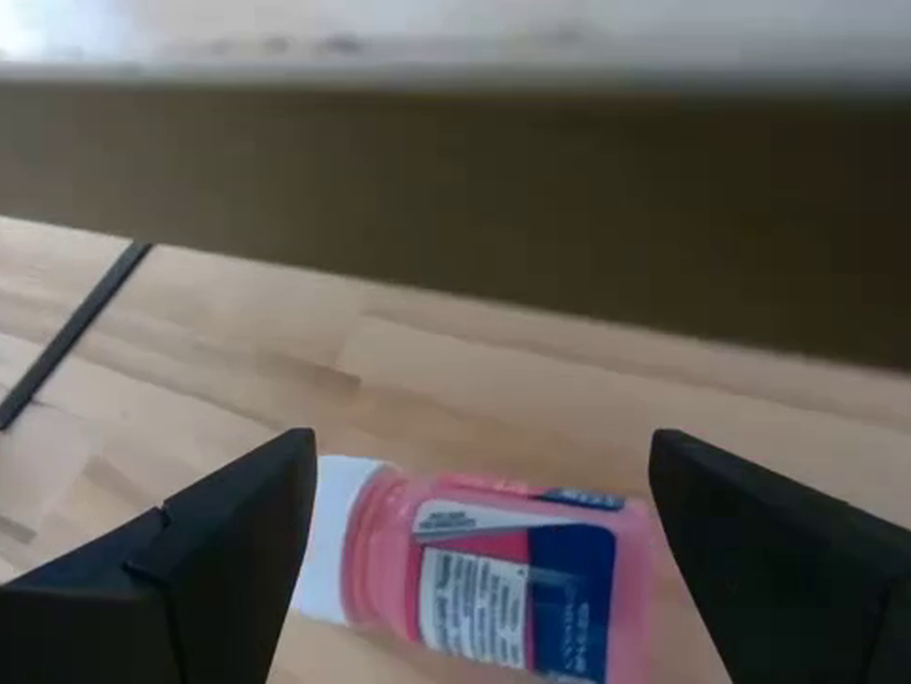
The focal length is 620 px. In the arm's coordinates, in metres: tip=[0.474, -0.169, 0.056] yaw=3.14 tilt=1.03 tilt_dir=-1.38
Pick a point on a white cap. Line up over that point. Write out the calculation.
White cap: pixel (331, 540)
Where the gripper would land: (521, 507)
Offset right in the picture ≈ -0.043 m
Offset up in the picture ≈ -0.002 m
Picture right, in the arm's axes = (cos(yaw), sin(yaw)) = (cos(3.14), sin(3.14)) = (-1.000, 0.002)
Picture up, in the arm's axes = (-sin(yaw), cos(yaw)) = (-0.002, -1.000)
Move = offset right × picture right + offset up × picture up = -0.043 × (-1.000, 0.002) + (-0.002) × (-0.002, -1.000) = (0.043, 0.002) m
Goal = tip + move = (0.474, -0.169) + (0.043, 0.002) = (0.517, -0.167) m
Distance to move = √(0.043² + 0.002²) = 0.043 m
Lined up to begin with (within 0.02 m)? 0.043 ≥ 0.02, so no
